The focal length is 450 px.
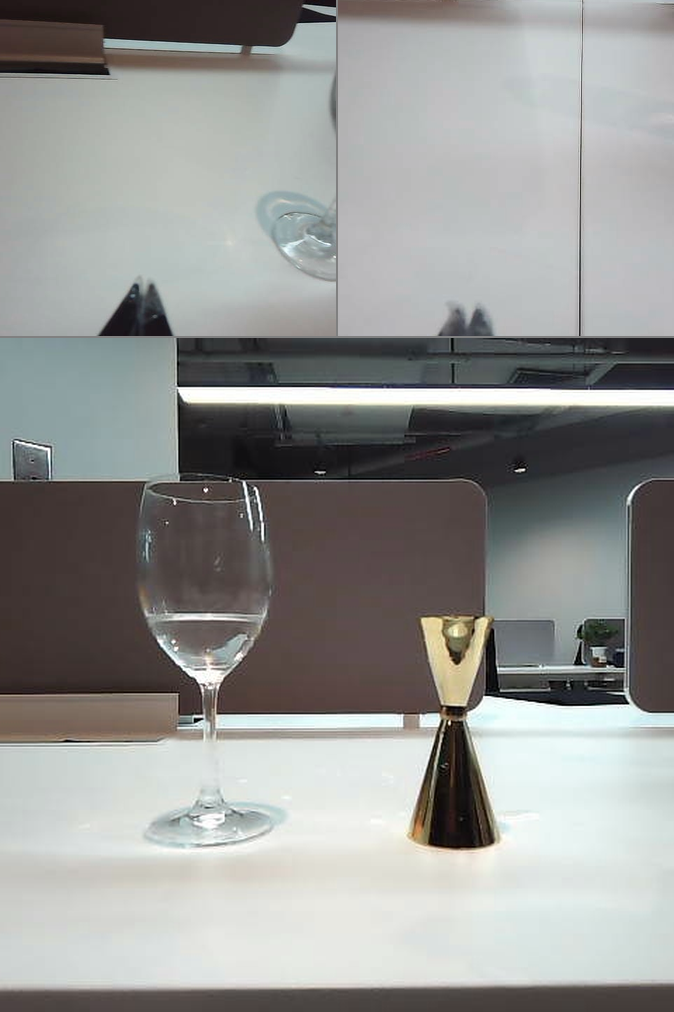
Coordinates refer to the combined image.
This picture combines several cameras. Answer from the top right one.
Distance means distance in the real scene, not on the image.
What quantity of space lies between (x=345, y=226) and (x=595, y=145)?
0.20 metres

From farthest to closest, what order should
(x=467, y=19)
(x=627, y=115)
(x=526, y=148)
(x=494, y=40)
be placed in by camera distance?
(x=467, y=19)
(x=494, y=40)
(x=627, y=115)
(x=526, y=148)

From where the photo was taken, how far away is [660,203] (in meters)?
0.31

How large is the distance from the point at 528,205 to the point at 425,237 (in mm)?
73

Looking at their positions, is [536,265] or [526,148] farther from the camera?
[526,148]

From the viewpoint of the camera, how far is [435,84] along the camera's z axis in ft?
1.49

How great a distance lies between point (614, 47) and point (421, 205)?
0.32 m

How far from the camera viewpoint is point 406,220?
0.30 metres

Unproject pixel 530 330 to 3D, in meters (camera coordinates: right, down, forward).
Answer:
(0.013, 0.084, 0.238)

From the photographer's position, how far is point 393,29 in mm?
572

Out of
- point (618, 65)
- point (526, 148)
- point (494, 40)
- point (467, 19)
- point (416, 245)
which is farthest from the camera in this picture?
point (467, 19)

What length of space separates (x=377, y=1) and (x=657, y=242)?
21.93 inches

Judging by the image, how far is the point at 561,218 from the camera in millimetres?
301

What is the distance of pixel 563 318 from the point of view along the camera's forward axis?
9.56 inches

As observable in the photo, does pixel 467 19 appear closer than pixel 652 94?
No

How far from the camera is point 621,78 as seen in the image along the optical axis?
0.46 m

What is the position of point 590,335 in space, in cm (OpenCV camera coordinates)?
(4.3, 8.5, 23.5)

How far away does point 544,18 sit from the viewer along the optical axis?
59.7cm

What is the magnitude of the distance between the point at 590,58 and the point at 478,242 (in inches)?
11.52

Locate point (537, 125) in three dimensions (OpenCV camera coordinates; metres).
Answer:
(0.027, -0.038, 0.391)

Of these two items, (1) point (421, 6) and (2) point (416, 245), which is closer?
(2) point (416, 245)

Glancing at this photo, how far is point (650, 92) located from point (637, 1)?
0.28 metres

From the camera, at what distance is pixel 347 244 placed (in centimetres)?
28.6
